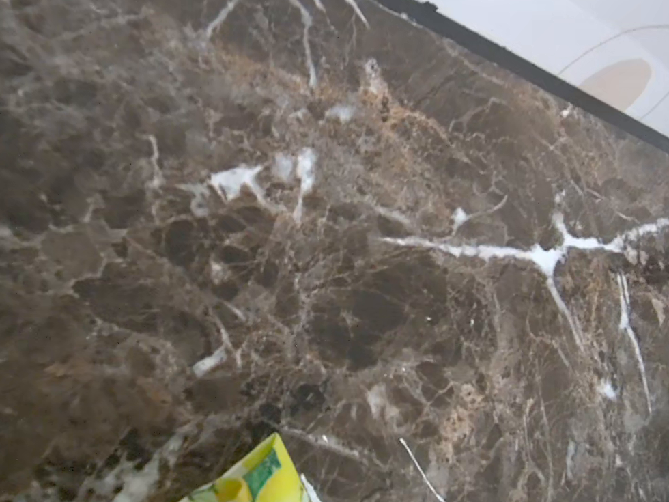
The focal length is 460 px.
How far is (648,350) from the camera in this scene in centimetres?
27.4

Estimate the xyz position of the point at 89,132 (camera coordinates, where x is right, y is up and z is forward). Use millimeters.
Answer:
(-69, 31, 123)

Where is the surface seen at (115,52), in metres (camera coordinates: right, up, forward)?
(-0.066, 0.055, 0.135)

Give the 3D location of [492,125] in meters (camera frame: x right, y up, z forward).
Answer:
(0.073, 0.055, 0.242)

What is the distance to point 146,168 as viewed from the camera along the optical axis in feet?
0.427

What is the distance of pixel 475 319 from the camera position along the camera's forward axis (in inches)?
7.77

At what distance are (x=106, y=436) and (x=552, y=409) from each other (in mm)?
186

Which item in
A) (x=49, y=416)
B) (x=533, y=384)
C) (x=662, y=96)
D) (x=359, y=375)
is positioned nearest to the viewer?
(x=49, y=416)

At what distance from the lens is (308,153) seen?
6.63 inches

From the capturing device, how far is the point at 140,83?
0.137 meters

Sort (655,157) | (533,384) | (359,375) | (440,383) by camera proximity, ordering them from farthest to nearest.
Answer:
(655,157) > (533,384) > (440,383) > (359,375)

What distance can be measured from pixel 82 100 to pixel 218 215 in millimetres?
48

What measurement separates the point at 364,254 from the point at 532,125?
141 millimetres

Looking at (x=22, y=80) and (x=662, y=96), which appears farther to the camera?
(x=662, y=96)

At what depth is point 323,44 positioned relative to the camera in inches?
7.39

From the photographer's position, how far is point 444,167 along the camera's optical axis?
212 mm

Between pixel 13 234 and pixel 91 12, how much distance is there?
2.69 inches

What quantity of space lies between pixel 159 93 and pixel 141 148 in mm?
19

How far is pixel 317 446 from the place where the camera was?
0.138 metres

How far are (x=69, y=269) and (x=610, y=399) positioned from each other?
0.809 feet

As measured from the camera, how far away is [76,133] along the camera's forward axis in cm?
12.1

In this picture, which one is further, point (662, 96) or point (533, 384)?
point (662, 96)

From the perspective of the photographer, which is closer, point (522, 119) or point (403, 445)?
point (403, 445)
